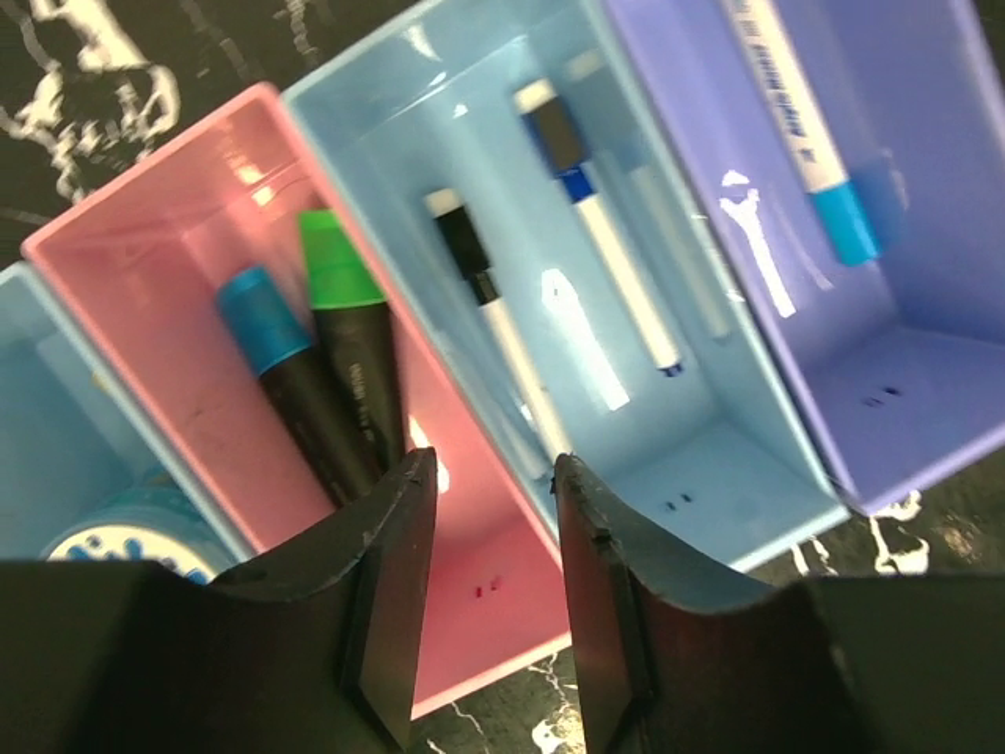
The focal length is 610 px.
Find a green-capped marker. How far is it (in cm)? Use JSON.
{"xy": [349, 322], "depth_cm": 20.8}
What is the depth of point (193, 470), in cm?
16.3
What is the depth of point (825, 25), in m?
0.195
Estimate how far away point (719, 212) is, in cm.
15.8
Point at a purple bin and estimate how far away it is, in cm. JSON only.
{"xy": [942, 252], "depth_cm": 19.5}
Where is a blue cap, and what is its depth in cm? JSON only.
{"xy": [845, 225], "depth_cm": 21.2}
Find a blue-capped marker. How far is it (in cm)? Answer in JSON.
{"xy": [270, 349], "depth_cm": 20.6}
